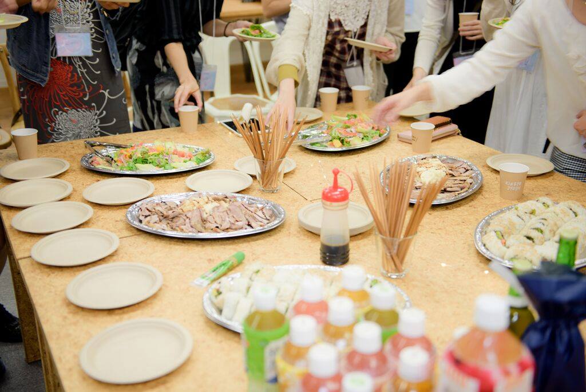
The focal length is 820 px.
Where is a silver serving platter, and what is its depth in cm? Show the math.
Location: (238, 327)
Edges: (203, 304), (400, 289)
Size in pixels = √((400 − 203)² + (304 − 289)²) = 198 px
True size ≈ 34.8 cm
Depth = focal length × true size / size in pixels = 820 × 34.8 / 198 = 144.1 cm
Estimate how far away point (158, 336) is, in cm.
141.0
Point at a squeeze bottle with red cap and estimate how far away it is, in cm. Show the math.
Location: (335, 223)
Edges: (335, 265), (336, 168)
Size in pixels = √((336 − 335)² + (265 − 168)²) = 97 px
True size ≈ 18.7 cm
Depth = focal length × true size / size in pixels = 820 × 18.7 / 97 = 158.1 cm
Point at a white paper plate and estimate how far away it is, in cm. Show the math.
Location: (137, 351)
Edges: (80, 362), (193, 340)
Size in pixels = √((193 − 80)² + (362 − 340)²) = 115 px
True size ≈ 19.1 cm
Depth = focal length × true size / size in pixels = 820 × 19.1 / 115 = 136.2 cm
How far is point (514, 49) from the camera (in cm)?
206.2
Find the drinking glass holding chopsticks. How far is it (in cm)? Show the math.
Location: (395, 214)
Edges: (394, 277), (398, 162)
Size in pixels = √((398 − 394)² + (277 − 162)²) = 115 px
True size ≈ 21.8 cm
Depth = focal length × true size / size in pixels = 820 × 21.8 / 115 = 155.4 cm
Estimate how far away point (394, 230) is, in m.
1.563
